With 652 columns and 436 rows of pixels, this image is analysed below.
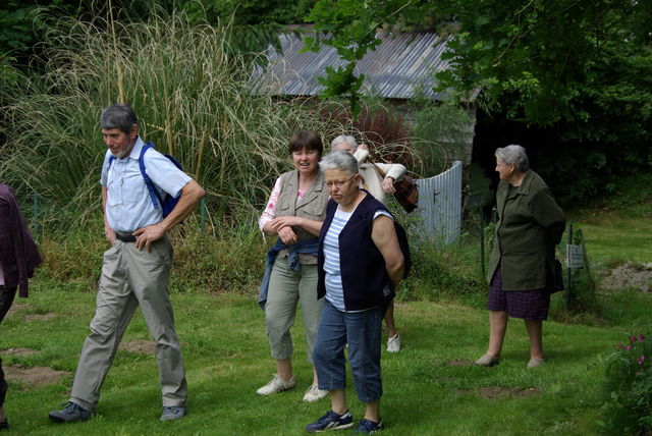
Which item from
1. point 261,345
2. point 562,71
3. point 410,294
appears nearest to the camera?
point 562,71

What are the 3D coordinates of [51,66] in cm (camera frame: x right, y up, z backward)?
(-430, 237, -1420)

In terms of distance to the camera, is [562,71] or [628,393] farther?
[562,71]

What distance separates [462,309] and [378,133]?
4001 mm

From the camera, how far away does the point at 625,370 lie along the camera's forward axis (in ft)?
18.1

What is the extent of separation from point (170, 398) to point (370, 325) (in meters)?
1.62

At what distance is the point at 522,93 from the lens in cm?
1983

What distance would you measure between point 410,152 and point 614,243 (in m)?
6.45

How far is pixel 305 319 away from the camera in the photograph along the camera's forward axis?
6.46 m

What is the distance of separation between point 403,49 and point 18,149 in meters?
10.9

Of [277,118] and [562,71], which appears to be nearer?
[562,71]

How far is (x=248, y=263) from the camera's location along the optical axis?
1137cm

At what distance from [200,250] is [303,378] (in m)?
4.48

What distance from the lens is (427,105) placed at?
17.6m

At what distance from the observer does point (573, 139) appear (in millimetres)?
22125

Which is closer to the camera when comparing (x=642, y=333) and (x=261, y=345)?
(x=642, y=333)

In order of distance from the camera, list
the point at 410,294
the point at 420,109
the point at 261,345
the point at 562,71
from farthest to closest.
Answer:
1. the point at 420,109
2. the point at 410,294
3. the point at 261,345
4. the point at 562,71

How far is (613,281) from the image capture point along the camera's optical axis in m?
13.4

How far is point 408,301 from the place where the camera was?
11.0 metres

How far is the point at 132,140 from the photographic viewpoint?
6.09 metres

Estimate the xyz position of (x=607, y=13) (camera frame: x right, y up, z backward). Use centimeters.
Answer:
(210, 152, -677)

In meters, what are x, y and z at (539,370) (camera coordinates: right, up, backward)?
(1.73, -1.23, -7.36)

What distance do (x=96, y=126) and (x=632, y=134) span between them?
1461 centimetres
